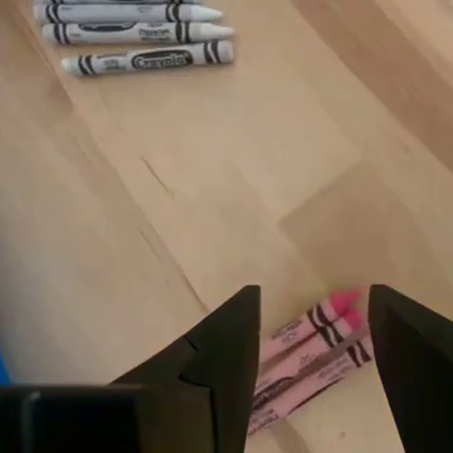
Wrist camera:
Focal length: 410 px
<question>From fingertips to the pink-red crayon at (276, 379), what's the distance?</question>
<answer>Something like 0.064 meters.</answer>
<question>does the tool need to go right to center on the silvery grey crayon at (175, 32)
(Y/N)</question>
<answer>N</answer>
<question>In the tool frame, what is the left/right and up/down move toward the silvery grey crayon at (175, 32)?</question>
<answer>The gripper should go 0.058 meters left and 0.074 meters up.</answer>
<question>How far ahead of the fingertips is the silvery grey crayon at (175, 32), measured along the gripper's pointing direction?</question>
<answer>0.105 meters or so.</answer>
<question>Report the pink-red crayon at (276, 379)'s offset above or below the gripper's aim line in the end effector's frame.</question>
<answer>The TCP, moving up or down in the gripper's own frame to center on the pink-red crayon at (276, 379), needs to go 0.055 meters down.</answer>
